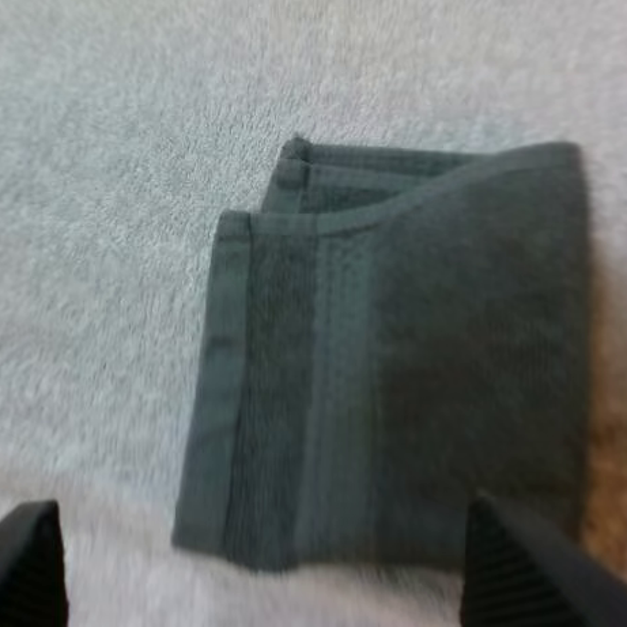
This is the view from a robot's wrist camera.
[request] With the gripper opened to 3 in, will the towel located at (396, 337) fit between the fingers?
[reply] no
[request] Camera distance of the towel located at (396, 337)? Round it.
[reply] 30 cm
